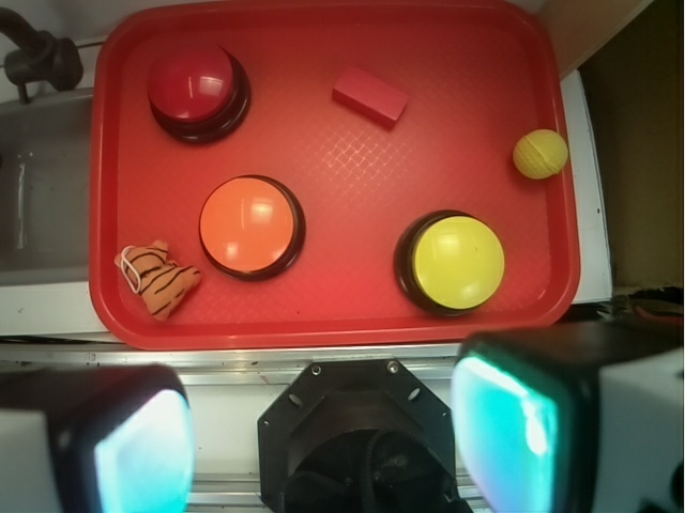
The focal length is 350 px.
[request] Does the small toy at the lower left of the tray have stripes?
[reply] Yes, the toy has dark stripes.
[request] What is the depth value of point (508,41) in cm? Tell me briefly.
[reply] Roughly 31.2 cm from the viewpoint.
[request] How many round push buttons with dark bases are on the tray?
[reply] There are three push buttons on the tray.
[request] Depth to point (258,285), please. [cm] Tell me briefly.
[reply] Looks like 29.6 cm.
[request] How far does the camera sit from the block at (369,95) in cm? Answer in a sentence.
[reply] The block at (369,95) sits about 29.3 cm away.
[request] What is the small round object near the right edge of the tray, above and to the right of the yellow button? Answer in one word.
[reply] Ball
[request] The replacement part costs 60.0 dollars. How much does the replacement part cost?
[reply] The replacement part costs 60.0 dollars.
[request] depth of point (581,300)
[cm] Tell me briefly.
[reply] 30.4 cm, roughly.
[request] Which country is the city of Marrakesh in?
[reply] Morocco
